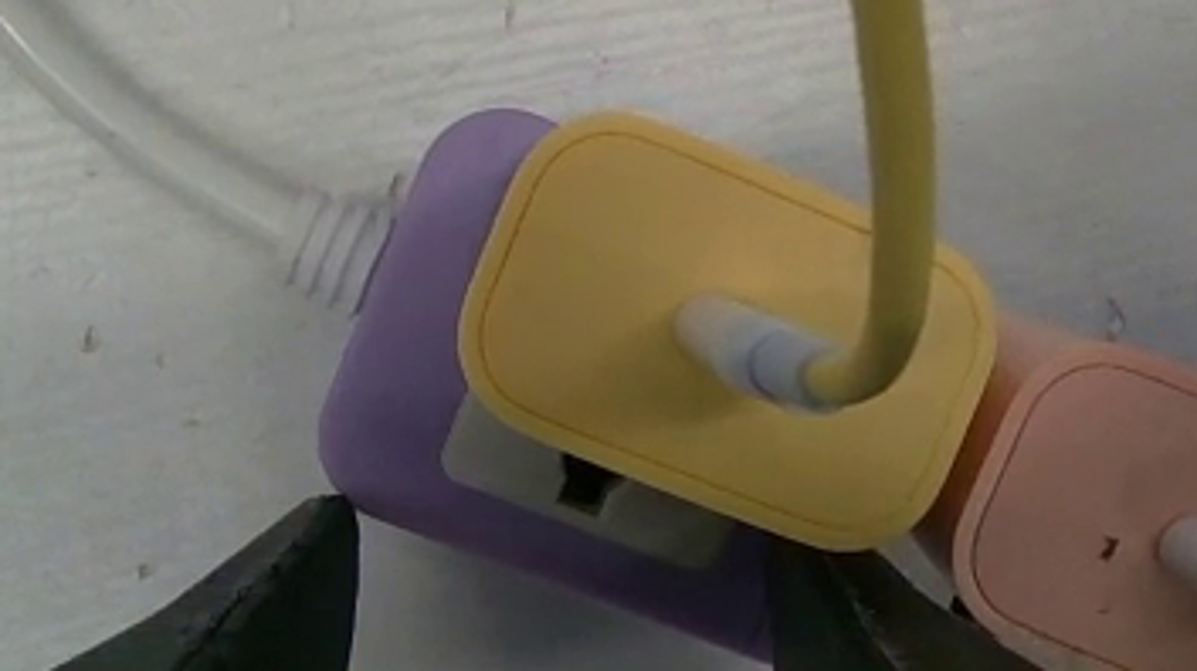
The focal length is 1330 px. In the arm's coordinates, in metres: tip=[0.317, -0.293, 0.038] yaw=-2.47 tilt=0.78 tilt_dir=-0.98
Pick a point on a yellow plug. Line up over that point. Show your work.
Yellow plug: pixel (632, 218)
Spot straight below the gripper: (562, 513)
Error right in the picture ≈ 0.003 m
Error up in the picture ≈ 0.033 m
Picture right, in the arm's axes = (cos(yaw), sin(yaw)) = (cos(-2.47), sin(-2.47)) = (-0.783, -0.622)
Picture up, in the arm's axes = (-sin(yaw), cos(yaw)) = (0.622, -0.783)
Move = error right * picture right + error up * picture up = 0.003 * (-0.783, -0.622) + 0.033 * (0.622, -0.783) = (0.018, -0.028) m
Goal = tip + move = (0.317, -0.293) + (0.018, -0.028) = (0.335, -0.321) m
Length of the move = sqrt(0.018^2 + (-0.028)^2) = 0.033 m
Lined up before the move (within 0.02 m)? 0.033 >= 0.02, so no
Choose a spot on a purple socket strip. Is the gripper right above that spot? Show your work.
Purple socket strip: pixel (398, 388)
Spot straight below the gripper: (562, 513)
Error right in the picture ≈ -0.017 m
Error up in the picture ≈ 0.016 m
Picture right, in the arm's axes = (cos(yaw), sin(yaw)) = (cos(-2.47), sin(-2.47)) = (-0.783, -0.622)
Picture up, in the arm's axes = (-sin(yaw), cos(yaw)) = (0.622, -0.783)
Move = error right * picture right + error up * picture up = -0.017 * (-0.783, -0.622) + 0.016 * (0.622, -0.783) = (0.023, -0.002) m
Goal = tip + move = (0.317, -0.293) + (0.023, -0.002) = (0.340, -0.295) m
Length of the move = sqrt(0.023^2 + (-0.002)^2) = 0.023 m
Lined up (within 0.02 m)? 0.023 >= 0.02, so no
